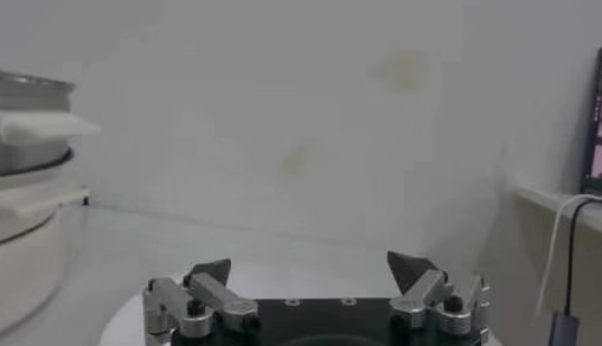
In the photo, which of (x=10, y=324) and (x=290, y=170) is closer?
(x=10, y=324)

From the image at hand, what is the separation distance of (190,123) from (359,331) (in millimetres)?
590

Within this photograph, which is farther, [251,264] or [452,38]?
[452,38]

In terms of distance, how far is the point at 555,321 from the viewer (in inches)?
20.16

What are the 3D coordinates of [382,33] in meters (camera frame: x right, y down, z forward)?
(0.138, -0.237, 0.668)

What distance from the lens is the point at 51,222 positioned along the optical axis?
38.6cm

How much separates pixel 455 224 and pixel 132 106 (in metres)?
0.617

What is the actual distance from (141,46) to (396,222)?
54.2cm

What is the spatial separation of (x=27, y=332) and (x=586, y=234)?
70.1 cm

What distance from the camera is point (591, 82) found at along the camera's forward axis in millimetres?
701

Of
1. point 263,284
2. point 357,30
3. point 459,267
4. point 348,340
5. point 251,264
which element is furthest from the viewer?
point 459,267

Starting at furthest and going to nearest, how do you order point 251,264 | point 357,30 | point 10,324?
point 357,30 > point 251,264 > point 10,324

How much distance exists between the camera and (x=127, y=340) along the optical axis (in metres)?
0.330

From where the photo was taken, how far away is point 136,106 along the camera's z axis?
665 mm

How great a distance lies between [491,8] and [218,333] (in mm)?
723

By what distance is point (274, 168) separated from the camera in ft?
2.270

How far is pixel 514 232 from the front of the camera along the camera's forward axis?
73.5cm

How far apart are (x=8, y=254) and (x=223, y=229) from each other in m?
0.373

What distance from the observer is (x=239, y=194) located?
69.6 centimetres

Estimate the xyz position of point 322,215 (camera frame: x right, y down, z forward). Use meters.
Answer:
(0.039, 0.076, 0.709)

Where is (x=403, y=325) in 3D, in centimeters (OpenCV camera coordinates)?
(3.9, 5.7, 14.8)

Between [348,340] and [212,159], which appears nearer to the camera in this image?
[348,340]

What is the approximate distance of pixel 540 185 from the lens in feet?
2.372
